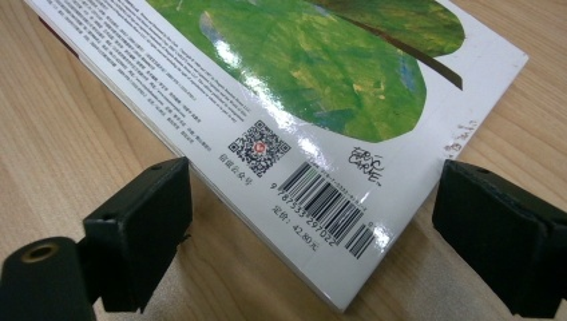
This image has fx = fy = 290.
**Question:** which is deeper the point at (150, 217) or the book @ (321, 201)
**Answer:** The book @ (321, 201), by depth.

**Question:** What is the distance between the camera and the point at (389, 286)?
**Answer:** 94mm.

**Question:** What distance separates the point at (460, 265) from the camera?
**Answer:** About 98mm from the camera.

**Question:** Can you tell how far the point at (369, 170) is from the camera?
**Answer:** Approximately 90mm.

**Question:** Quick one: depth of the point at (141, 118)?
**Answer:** 110mm.

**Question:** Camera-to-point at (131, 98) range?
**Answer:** Close to 106mm.

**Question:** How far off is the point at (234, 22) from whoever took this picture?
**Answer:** About 108mm from the camera.

